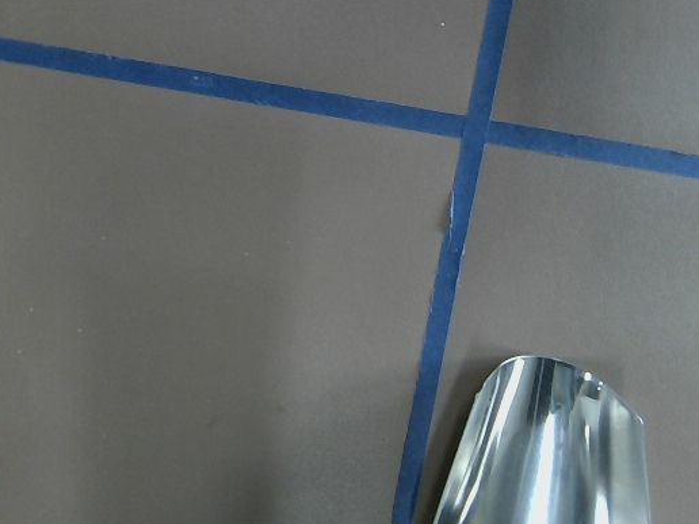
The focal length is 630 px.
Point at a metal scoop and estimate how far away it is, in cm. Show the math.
Position in the image: (549, 469)
Edge pixels: (458, 449), (644, 449)
Size in pixels = 644 - 458 = 186 px
Actual size: about 8.1 cm
Distance = focal length * actual size / size in pixels = 630 * 8.1 / 186 = 27.4 cm
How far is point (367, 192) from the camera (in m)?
0.274
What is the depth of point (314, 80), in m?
0.270
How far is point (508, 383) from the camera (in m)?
0.273
